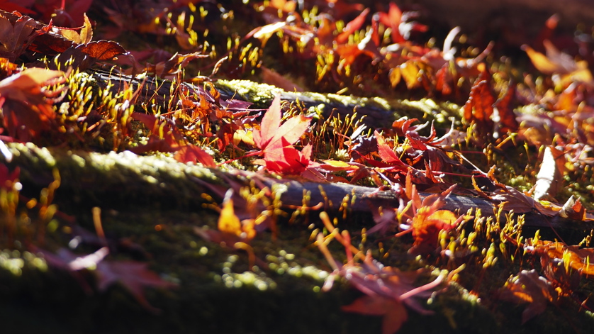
Let's figure out how wide the fallen leaf at (x=529, y=293) is. In cm, please.
3
how far is the red maple leaf at (x=282, y=142) from the fallen leaf at (x=529, y=293) in real life
In cm, please.
16
How far from the camera would you say the red maple leaf at (x=282, y=142) is (cm)?
40
